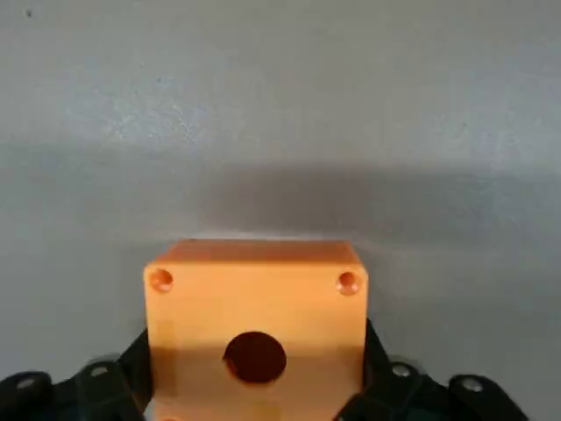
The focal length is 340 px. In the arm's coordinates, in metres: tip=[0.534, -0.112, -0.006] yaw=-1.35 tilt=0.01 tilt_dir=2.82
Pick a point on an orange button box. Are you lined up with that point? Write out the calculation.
Orange button box: at (297, 306)
Spot straight below the gripper: (264, 325)
Error right in the picture ≈ 0.014 m
Error up in the picture ≈ 0.027 m
Picture right, in the arm's axes = (cos(yaw), sin(yaw)) = (cos(-1.35), sin(-1.35)) = (0.219, -0.976)
Picture up, in the arm's axes = (-sin(yaw), cos(yaw)) = (0.976, 0.219)
Move = error right × picture right + error up × picture up = 0.014 × (0.219, -0.976) + 0.027 × (0.976, 0.219) = (0.029, -0.008) m
Target = tip + move = (0.534, -0.112) + (0.029, -0.008) = (0.563, -0.120) m
Length of the move = √(0.029² + (-0.008)²) = 0.030 m
Lined up (within 0.02 m)? 0.030 ≥ 0.02, so no
